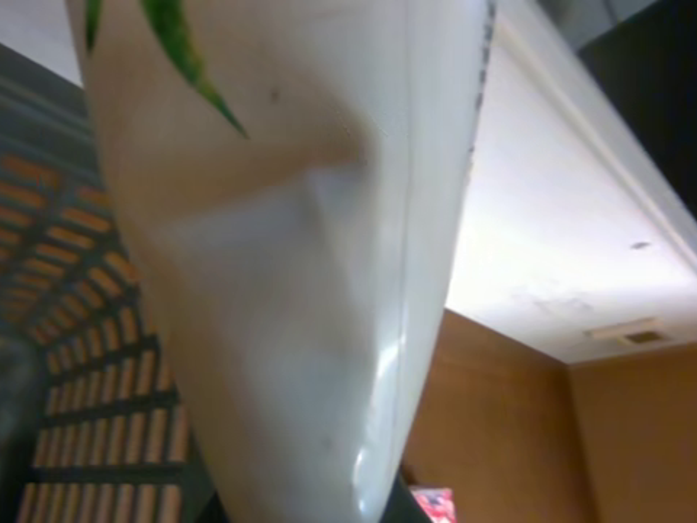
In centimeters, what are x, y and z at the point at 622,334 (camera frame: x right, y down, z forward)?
(59.1, 15.9, 105.6)

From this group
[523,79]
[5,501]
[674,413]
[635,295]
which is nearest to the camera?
[5,501]

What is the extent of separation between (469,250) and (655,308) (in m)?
0.462

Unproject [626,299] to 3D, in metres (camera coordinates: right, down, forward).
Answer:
(0.501, 0.070, 0.882)

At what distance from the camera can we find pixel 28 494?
1.047 ft

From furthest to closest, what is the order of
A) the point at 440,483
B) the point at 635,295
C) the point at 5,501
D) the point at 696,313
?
the point at 696,313 → the point at 635,295 → the point at 440,483 → the point at 5,501

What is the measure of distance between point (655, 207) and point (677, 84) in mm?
895

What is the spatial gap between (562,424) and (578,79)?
90.6cm

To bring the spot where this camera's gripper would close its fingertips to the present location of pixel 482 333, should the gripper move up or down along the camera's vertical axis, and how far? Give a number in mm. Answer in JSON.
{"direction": "down", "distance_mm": 111}

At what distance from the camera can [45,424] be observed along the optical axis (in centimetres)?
33.4

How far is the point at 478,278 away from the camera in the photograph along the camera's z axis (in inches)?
31.35

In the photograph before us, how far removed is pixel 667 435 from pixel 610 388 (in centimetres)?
14.3

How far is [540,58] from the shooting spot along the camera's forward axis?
40.5cm

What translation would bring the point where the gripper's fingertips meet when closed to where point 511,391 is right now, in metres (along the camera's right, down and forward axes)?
(0.339, 0.232, 0.890)

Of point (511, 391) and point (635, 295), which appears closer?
point (635, 295)

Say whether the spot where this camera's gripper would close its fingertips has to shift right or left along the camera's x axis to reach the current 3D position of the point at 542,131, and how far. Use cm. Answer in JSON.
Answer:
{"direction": "right", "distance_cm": 19.9}

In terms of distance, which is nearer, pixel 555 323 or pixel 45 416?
pixel 45 416

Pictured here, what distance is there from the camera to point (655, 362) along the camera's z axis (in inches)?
45.19

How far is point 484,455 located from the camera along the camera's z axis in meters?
0.832

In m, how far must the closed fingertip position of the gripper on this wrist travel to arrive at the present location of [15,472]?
0.351

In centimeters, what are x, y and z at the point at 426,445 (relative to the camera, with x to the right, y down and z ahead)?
(11.7, 28.0, 72.6)

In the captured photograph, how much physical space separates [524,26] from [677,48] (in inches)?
48.13

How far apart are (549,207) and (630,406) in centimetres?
80.3

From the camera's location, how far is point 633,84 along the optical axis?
1347mm

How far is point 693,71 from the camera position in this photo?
4.108ft

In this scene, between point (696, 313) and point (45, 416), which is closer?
point (45, 416)

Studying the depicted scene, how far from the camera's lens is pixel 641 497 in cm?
109.3
